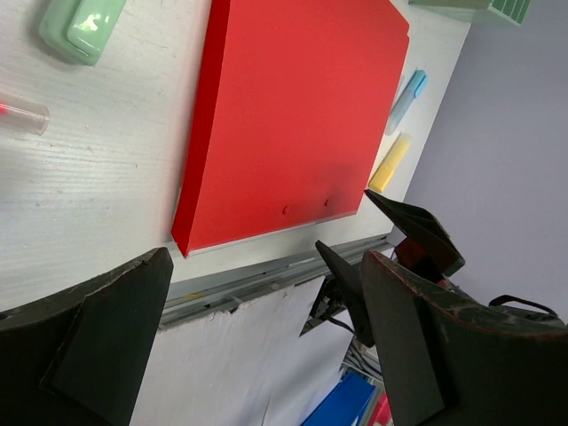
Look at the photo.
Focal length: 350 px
quick q: the surface at (464,244) under 20 inches from the cam? (Y/N)
N
What distance separates the surface at (310,301) from the camera?
20.4 inches or so.
How far do you reckon the surface at (464,244) is from the surface at (312,132)?
Just about 24.1 inches.
the depth at the surface at (246,65)?
That's 8.7 inches.
Report the depth value at the surface at (186,294).
Its depth is about 12.0 inches.
Distance from the surface at (246,65) to the surface at (178,32)?
Best guess: 1.8 inches.
Need to know how much deeper the surface at (178,32) is than the surface at (93,377).
Around 4.0 inches deeper.
